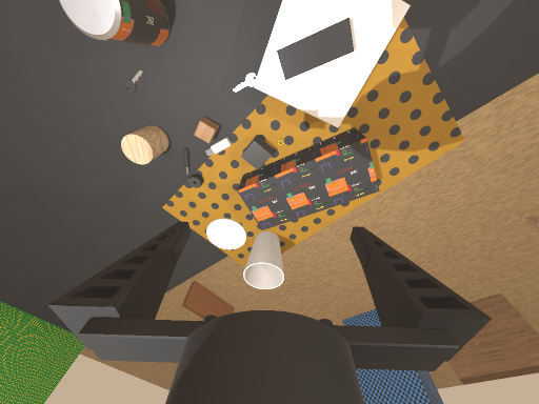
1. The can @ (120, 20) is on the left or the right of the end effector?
Left
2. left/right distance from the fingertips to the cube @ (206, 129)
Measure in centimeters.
11.8 centimeters to the left
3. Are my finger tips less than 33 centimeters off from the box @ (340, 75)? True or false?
True
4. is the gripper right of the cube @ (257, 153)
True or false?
True
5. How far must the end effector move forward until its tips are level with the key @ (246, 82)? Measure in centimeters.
30.9 centimeters
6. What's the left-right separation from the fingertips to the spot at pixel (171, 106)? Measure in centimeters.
18.7 centimeters to the left
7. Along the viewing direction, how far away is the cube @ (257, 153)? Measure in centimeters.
38.4 centimeters
